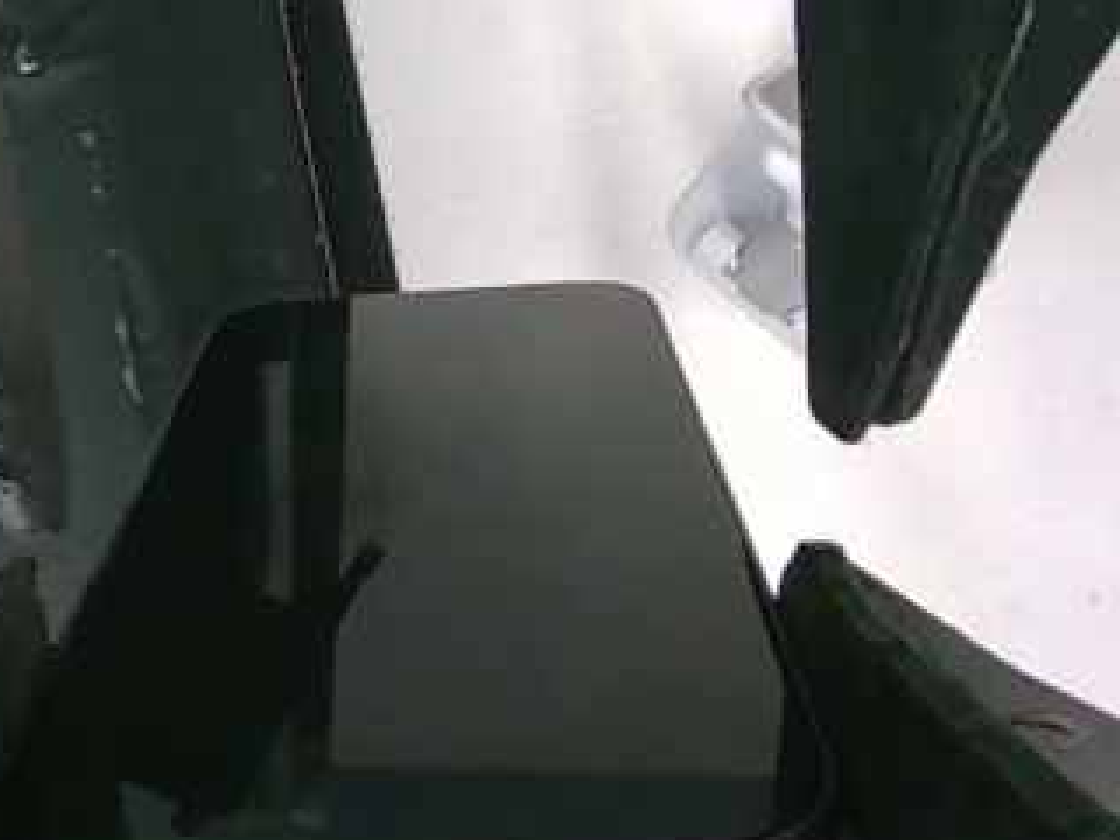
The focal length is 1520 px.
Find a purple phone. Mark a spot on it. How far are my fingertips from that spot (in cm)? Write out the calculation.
Where the fingertips would meet: pixel (411, 582), depth ~ 14.9 cm
Purple phone: pixel (418, 719), depth ~ 12.9 cm
Ahead = object depth - fingertip depth = 12.9 - 14.9 = -2.0 cm
Right of the fingertips ~ 0.1 cm
Down from the fingertips ~ 0.9 cm
Straight-line distance = sqrt(ahead**2 + right**2 + down**2) = sqrt((-2.0)**2 + 0.1**2 + 0.9**2) = 2.2 cm
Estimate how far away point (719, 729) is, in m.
0.126
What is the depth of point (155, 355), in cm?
44.6
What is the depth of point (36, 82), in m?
0.455
